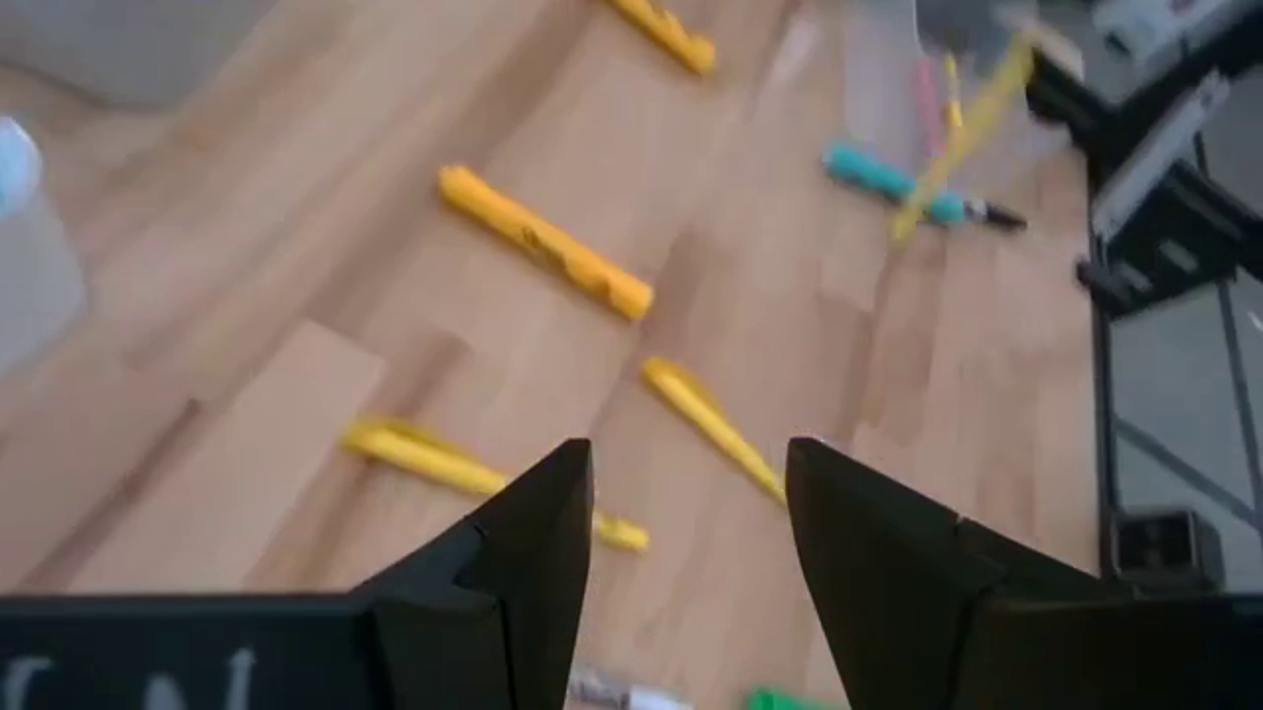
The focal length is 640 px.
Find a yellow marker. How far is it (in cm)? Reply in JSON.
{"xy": [545, 243], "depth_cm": 31.7}
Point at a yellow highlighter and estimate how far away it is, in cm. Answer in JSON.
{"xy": [391, 442], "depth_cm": 25.6}
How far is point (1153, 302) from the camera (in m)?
0.70
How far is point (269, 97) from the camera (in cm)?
30.6
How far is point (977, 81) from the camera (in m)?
0.59
